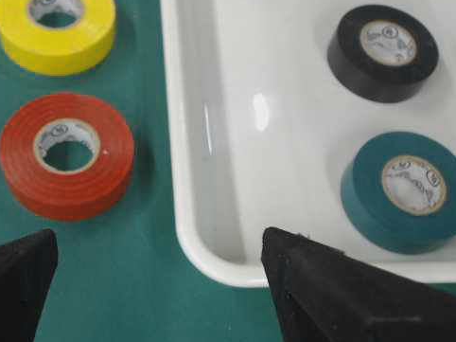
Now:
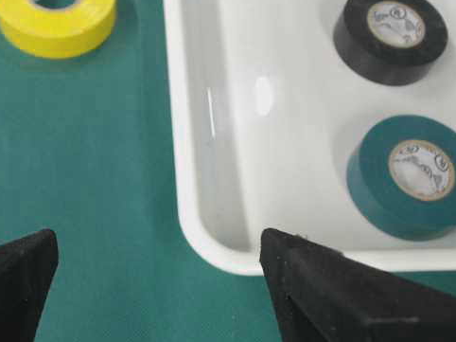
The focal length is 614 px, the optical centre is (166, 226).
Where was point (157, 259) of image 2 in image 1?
[155, 272]
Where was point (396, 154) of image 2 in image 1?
[389, 170]
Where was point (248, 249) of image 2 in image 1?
[244, 262]
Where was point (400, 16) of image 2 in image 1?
[392, 35]
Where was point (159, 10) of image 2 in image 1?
[157, 29]
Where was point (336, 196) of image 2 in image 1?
[330, 210]
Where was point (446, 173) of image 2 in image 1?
[437, 188]
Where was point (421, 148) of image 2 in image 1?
[413, 163]
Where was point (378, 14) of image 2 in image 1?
[371, 33]
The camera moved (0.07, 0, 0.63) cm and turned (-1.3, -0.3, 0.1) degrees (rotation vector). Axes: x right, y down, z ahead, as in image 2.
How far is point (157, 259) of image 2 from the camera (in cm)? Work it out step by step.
Match in image 1: (155, 272)
Lens distortion: small
With the camera's turn undone = (155, 272) rotated by (1.3, 0.3, -0.1) degrees = (158, 258)
Disparity in x = 158 − 157 = 1 px, too small to triangulate
Estimated depth ≈ 31.6 cm
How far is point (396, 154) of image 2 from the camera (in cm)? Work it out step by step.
Match in image 1: (389, 170)
Lens distortion: small
With the camera's turn undone = (389, 170) rotated by (1.3, 0.3, -0.1) degrees = (393, 155)
Disparity in x = 393 − 396 = -3 px, too small to triangulate
Estimated depth ≈ 33.4 cm
